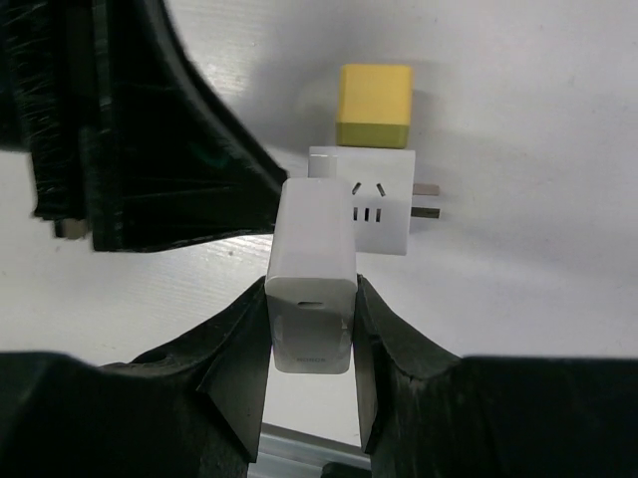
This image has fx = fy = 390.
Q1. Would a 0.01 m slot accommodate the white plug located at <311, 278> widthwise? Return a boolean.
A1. False

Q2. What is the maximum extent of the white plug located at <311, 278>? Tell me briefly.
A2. Roughly 0.075 m at its longest.

